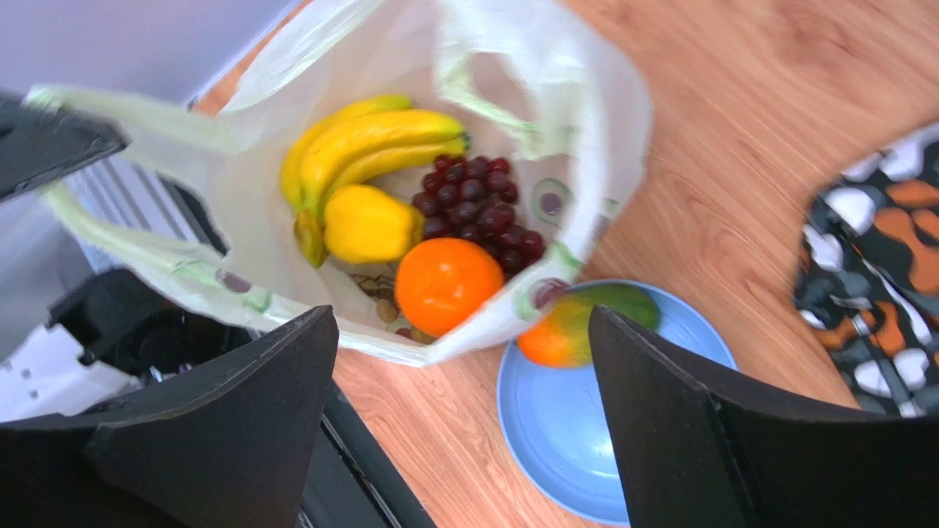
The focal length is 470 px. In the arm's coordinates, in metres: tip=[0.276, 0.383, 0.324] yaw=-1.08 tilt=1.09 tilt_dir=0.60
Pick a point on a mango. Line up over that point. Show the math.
Mango: pixel (555, 339)
Going straight down, the gripper lands at: (511, 335)
Gap right in the image ≈ 0.024 m
Gap up in the image ≈ 0.001 m
Image right, in the arm's axes = (cos(yaw), sin(yaw)) = (cos(-1.08), sin(-1.08)) = (0.471, -0.882)
Image up, in the arm's axes = (-sin(yaw), cos(yaw)) = (0.882, 0.471)
Move = gap right × image right + gap up × image up = 0.024 × (0.471, -0.882) + 0.001 × (0.882, 0.471) = (0.012, -0.021) m
Goal = tip + move = (0.276, 0.383) + (0.012, -0.021) = (0.288, 0.362) m
Length of the move = √(0.012² + (-0.021)²) = 0.024 m
Lined up before moving (within 0.02 m)? 0.024 ≥ 0.02, so no
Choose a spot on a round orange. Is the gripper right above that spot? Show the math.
Round orange: pixel (448, 279)
Going straight down, the gripper lands at: (511, 335)
Gap right in the image ≈ -0.049 m
Gap up in the image ≈ 0.043 m
Image right, in the arm's axes = (cos(yaw), sin(yaw)) = (cos(-1.08), sin(-1.08)) = (0.471, -0.882)
Image up, in the arm's axes = (-sin(yaw), cos(yaw)) = (0.882, 0.471)
Move = gap right × image right + gap up × image up = -0.049 × (0.471, -0.882) + 0.043 × (0.882, 0.471) = (0.015, 0.063) m
Goal = tip + move = (0.276, 0.383) + (0.015, 0.063) = (0.291, 0.446) m
Length of the move = √(0.015² + 0.063²) = 0.065 m
Lined up (within 0.02 m)? 0.065 ≥ 0.02, so no
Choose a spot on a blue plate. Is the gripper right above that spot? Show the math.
Blue plate: pixel (552, 420)
Going straight down, the gripper lands at: (511, 335)
Gap right in the image ≈ 0.018 m
Gap up in the image ≈ -0.068 m
Image right, in the arm's axes = (cos(yaw), sin(yaw)) = (cos(-1.08), sin(-1.08)) = (0.471, -0.882)
Image up, in the arm's axes = (-sin(yaw), cos(yaw)) = (0.882, 0.471)
Move = gap right × image right + gap up × image up = 0.018 × (0.471, -0.882) + (-0.068) × (0.882, 0.471) = (-0.051, -0.048) m
Goal = tip + move = (0.276, 0.383) + (-0.051, -0.048) = (0.225, 0.335) m
Length of the move = √((-0.051)² + (-0.048)²) = 0.070 m
Lined up (within 0.02 m)? 0.070 ≥ 0.02, so no
